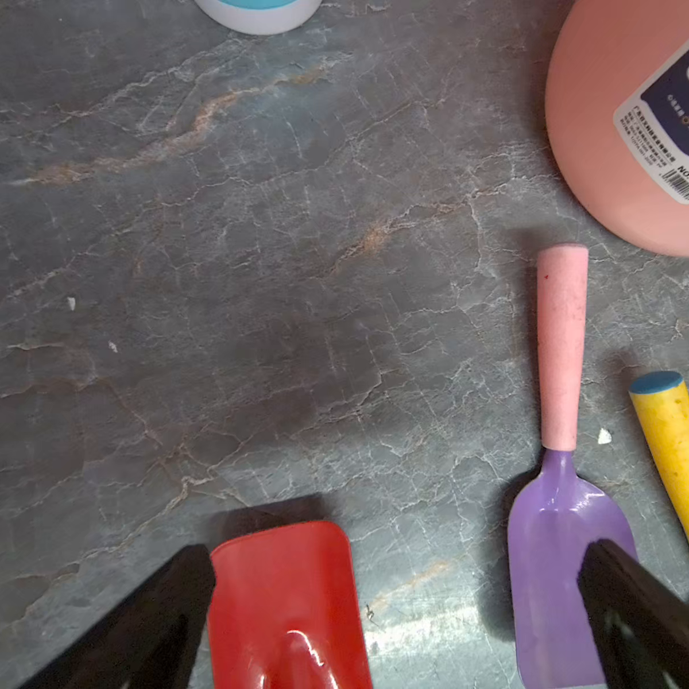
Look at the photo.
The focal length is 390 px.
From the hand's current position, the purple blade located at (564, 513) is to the right.
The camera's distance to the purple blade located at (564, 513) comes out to 0.207 metres.
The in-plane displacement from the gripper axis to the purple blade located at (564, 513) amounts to 0.090 metres right and 0.082 metres down.
